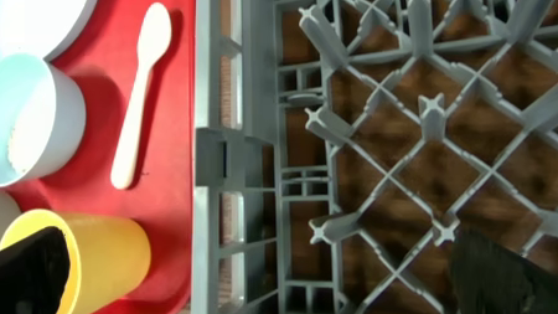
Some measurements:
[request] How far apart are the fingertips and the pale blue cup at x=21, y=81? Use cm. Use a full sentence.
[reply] Measured from the fingertips, the pale blue cup at x=21, y=81 is 36.9 centimetres away.
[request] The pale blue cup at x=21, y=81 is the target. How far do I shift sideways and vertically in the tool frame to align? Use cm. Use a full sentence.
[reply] In gripper coordinates, pointing the fingers straight at the pale blue cup at x=21, y=81 calls for a shift of 22.8 centimetres to the left and 7.0 centimetres down.
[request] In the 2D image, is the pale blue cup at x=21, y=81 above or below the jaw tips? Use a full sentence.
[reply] In the 2D image, the pale blue cup at x=21, y=81 is above the jaw tips.
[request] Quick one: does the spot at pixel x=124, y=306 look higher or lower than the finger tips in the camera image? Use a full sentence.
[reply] The spot at pixel x=124, y=306 is lower in the camera image.
